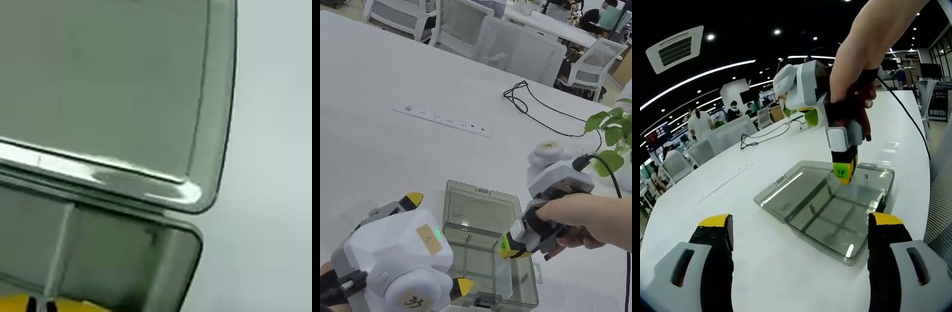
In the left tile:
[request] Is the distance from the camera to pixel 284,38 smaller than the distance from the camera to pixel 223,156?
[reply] no
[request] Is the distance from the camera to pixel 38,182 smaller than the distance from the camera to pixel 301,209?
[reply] yes
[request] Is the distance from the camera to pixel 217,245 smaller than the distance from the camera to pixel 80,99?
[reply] no
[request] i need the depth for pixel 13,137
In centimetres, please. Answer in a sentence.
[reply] The depth at pixel 13,137 is 13.1 cm.
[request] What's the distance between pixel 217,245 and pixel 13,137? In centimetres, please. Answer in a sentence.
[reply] Measured in 3D, the distance from pixel 217,245 to pixel 13,137 is 11.5 cm.
